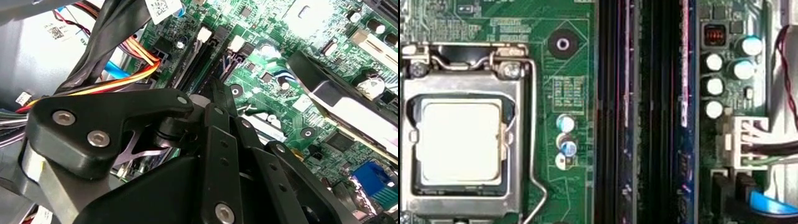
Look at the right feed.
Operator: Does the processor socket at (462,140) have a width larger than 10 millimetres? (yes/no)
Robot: yes
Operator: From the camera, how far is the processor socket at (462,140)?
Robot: 7.4 inches
